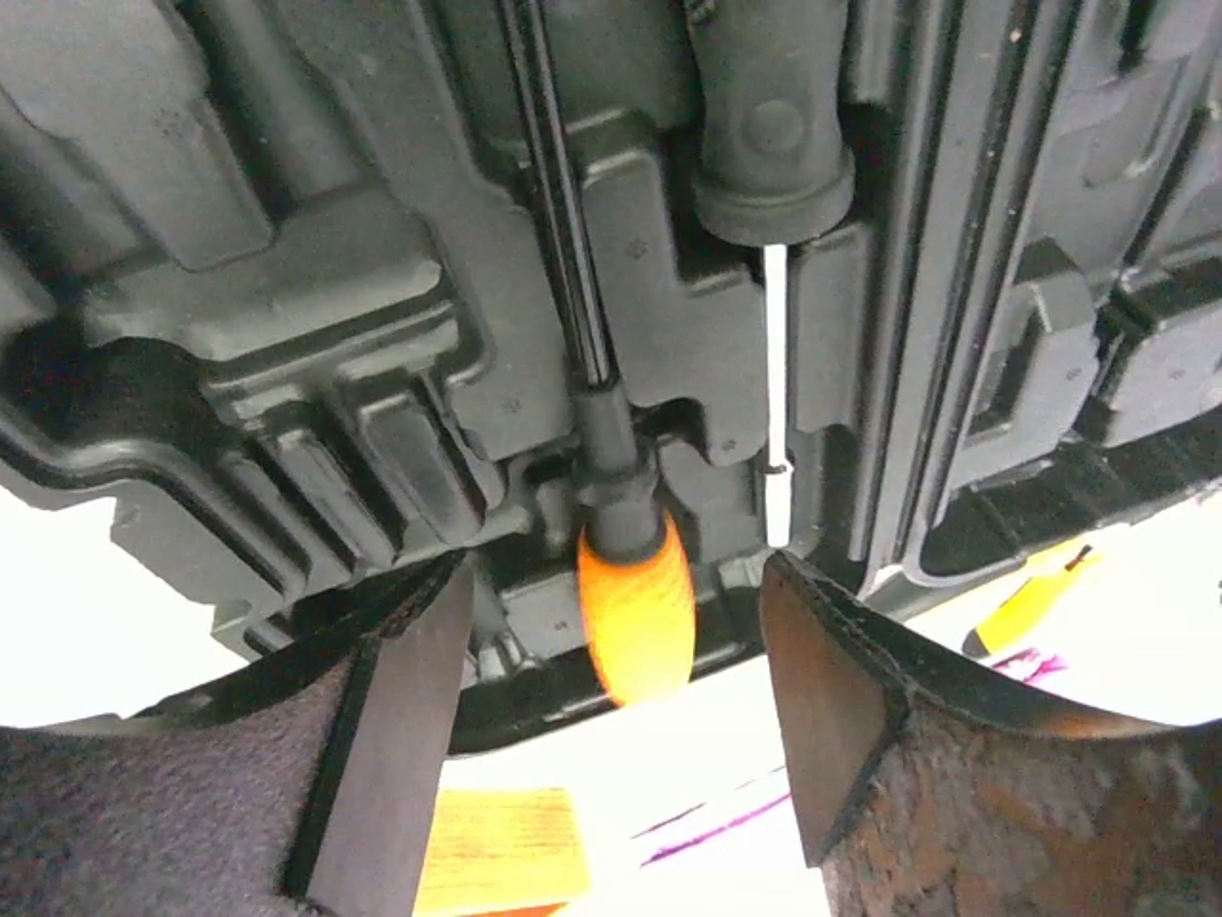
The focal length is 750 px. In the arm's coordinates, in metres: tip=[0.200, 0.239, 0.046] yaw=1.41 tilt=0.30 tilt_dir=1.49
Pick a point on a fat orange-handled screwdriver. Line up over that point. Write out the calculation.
Fat orange-handled screwdriver: pixel (634, 581)
Spot straight below the gripper: (594, 505)
Gap right in the picture ≈ 0.007 m
Gap up in the picture ≈ -0.023 m
Picture right, in the arm's axes = (cos(yaw), sin(yaw)) = (cos(1.41), sin(1.41)) = (0.160, 0.987)
Picture up, in the arm's axes = (-sin(yaw), cos(yaw)) = (-0.987, 0.160)
Move = gap right × picture right + gap up × picture up = 0.007 × (0.160, 0.987) + (-0.023) × (-0.987, 0.160) = (0.024, 0.003) m
Goal = tip + move = (0.200, 0.239) + (0.024, 0.003) = (0.224, 0.242) m
Length of the move = √(0.024² + 0.003²) = 0.024 m
Lined up to begin with (within 0.02 m)? 0.024 ≥ 0.02, so no
